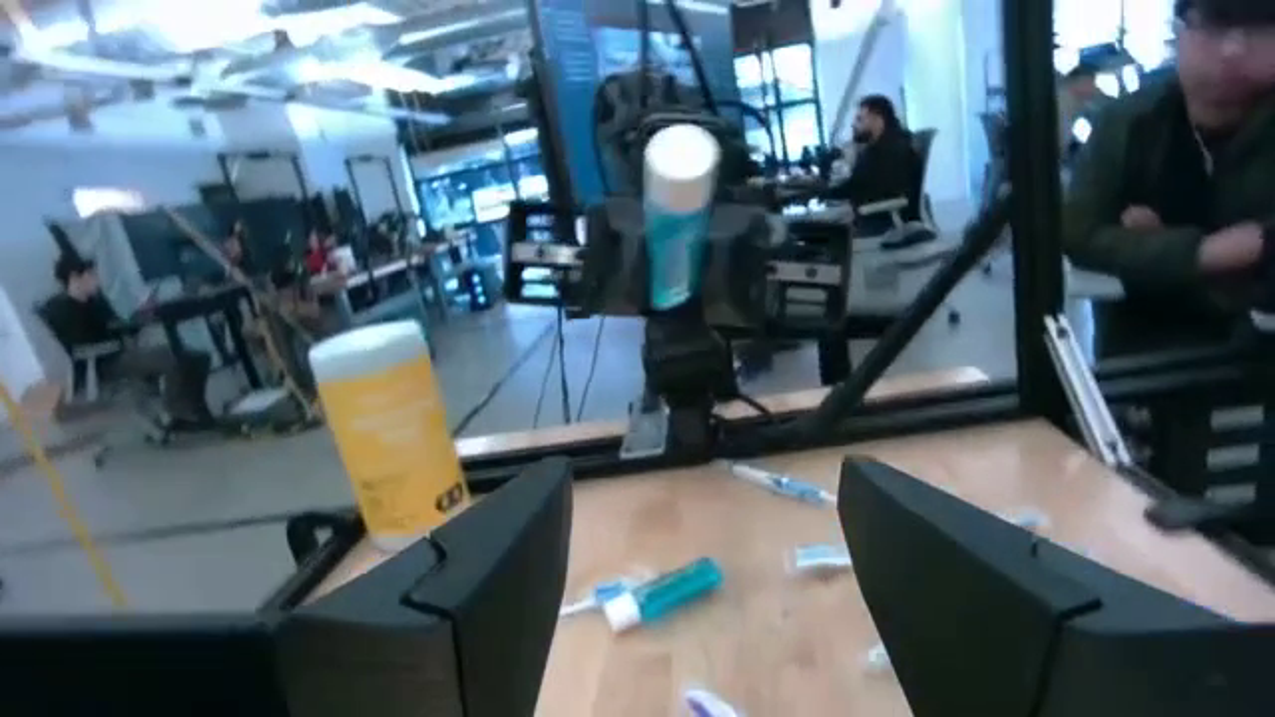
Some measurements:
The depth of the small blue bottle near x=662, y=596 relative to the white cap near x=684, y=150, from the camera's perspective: farther.
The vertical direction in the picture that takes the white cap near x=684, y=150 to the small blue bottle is down.
